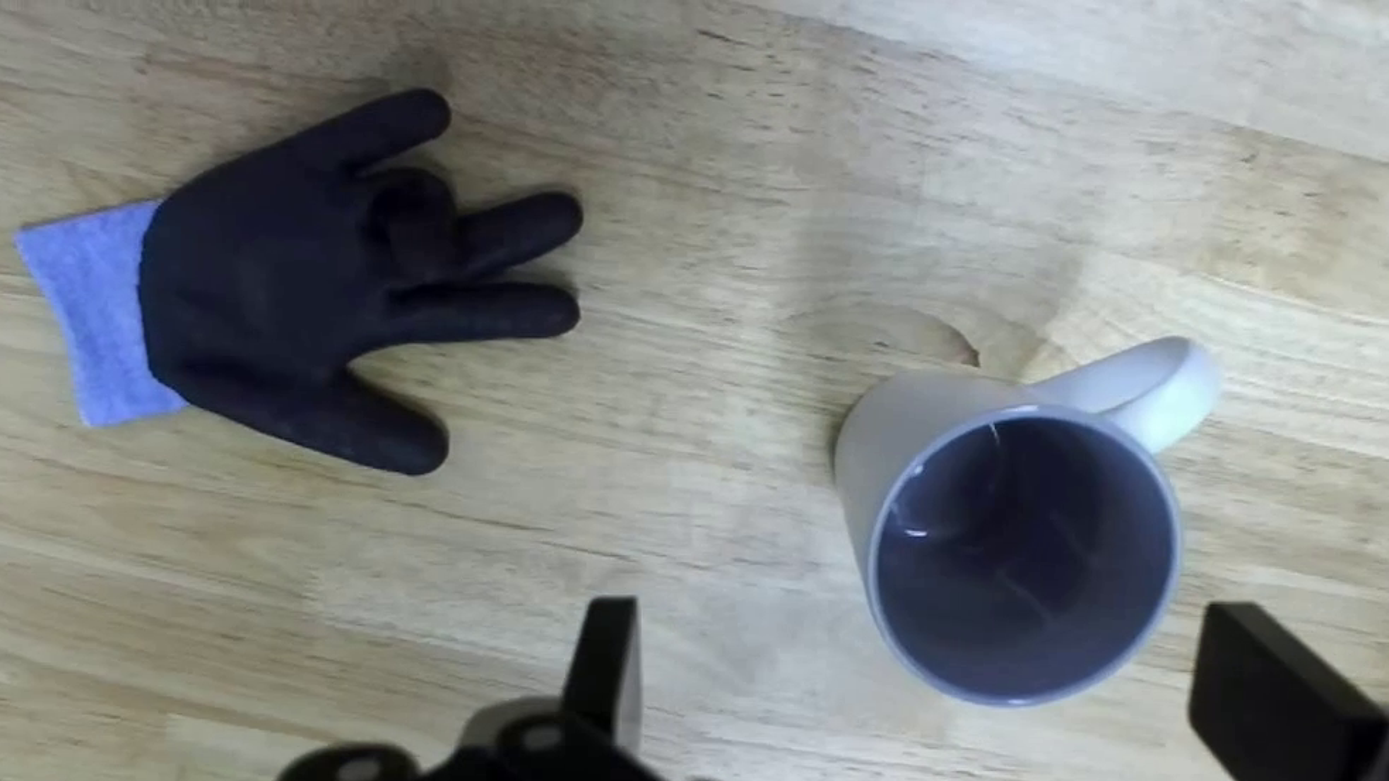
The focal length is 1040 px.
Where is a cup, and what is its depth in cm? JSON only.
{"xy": [1020, 558], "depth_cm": 34.8}
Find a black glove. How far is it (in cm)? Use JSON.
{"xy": [257, 290], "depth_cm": 35.7}
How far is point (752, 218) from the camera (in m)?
0.371
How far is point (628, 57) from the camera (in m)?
0.356
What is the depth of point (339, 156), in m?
0.343
